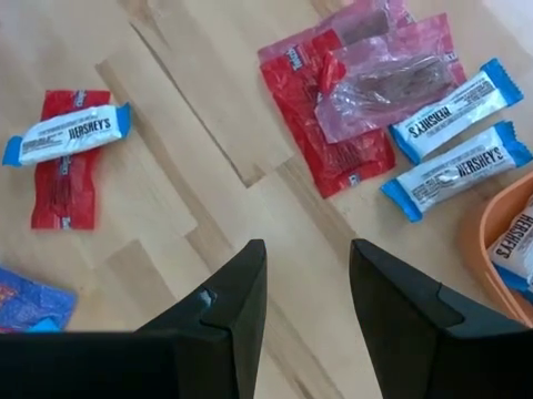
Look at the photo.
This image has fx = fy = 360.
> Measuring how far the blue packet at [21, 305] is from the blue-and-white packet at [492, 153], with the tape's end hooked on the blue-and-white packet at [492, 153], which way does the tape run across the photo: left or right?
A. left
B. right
A
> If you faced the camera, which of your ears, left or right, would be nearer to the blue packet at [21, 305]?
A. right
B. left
A
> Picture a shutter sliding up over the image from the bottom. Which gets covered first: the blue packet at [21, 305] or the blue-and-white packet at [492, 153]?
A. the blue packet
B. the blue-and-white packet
A
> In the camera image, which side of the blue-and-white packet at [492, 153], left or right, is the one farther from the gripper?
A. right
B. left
A
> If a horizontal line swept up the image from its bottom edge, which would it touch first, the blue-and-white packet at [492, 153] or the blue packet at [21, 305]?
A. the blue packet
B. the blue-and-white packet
A
